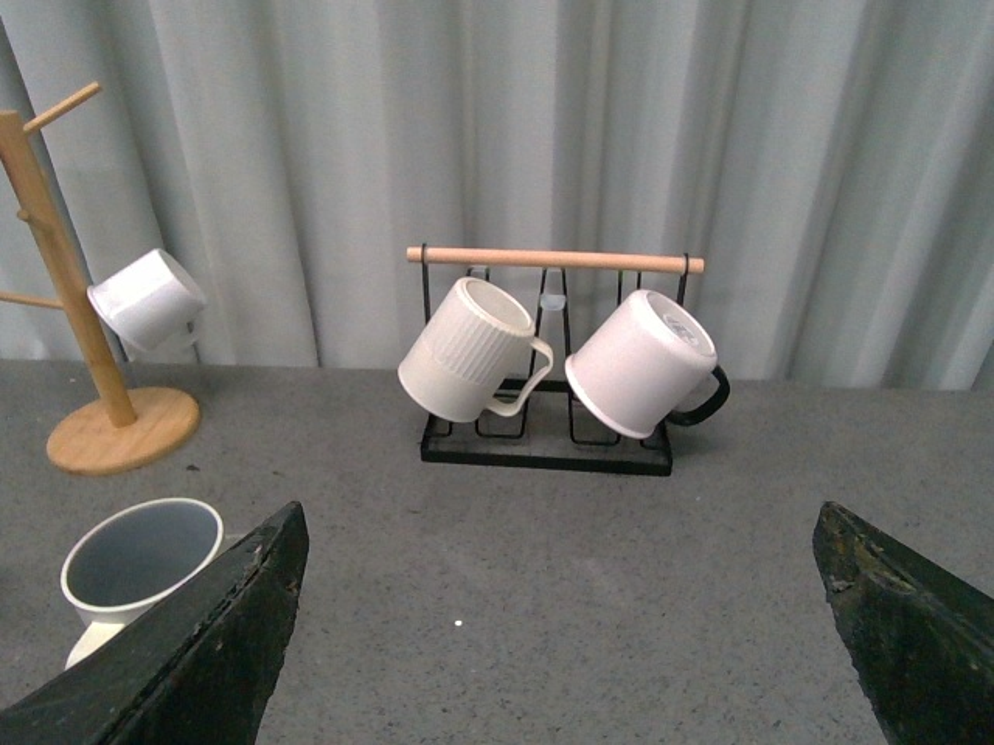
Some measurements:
To fit around the smooth white mug seen at (649, 353), the fingers should spread 111 mm.
From the cup seen at (477, 334) to the smooth white mug seen at (649, 353) it is 129 mm.
